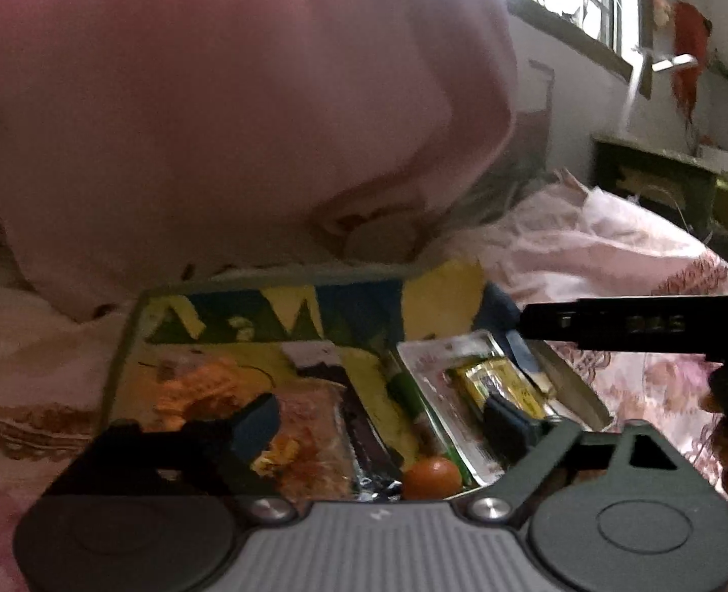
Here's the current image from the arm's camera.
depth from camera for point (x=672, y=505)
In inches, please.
1.7in

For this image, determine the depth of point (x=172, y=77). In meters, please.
0.391m

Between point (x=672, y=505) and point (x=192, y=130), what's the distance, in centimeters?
55.2cm

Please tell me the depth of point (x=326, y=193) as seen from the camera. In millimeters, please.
536mm

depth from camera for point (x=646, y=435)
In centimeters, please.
7.3cm

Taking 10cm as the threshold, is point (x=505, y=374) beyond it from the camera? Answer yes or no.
Yes

